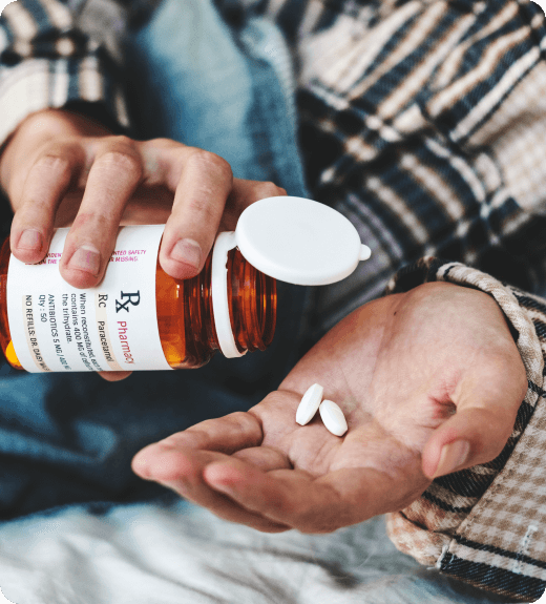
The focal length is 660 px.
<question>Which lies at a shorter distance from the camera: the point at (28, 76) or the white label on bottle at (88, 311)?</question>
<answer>white label on bottle at (88, 311)</answer>
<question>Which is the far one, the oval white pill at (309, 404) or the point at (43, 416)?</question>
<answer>point at (43, 416)</answer>
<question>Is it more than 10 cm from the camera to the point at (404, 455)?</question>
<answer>Yes</answer>
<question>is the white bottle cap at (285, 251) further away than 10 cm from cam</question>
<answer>Yes</answer>
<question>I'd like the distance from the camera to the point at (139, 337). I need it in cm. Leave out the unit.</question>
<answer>23.9</answer>
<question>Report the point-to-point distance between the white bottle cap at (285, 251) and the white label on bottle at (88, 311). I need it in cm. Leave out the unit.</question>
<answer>7.4</answer>
